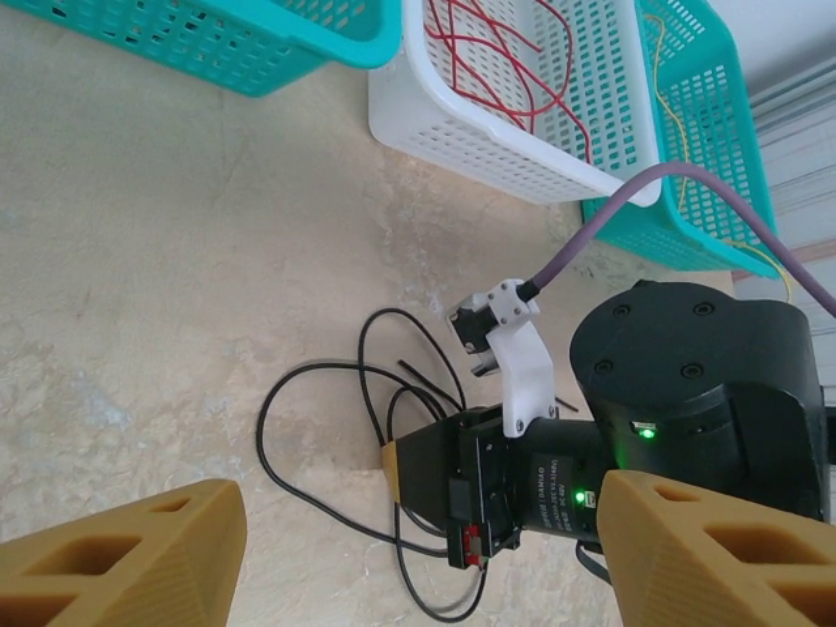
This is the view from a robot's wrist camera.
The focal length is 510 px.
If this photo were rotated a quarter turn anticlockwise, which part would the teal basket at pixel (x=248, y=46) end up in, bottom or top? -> Bottom
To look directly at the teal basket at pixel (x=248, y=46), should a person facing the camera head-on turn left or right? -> Right
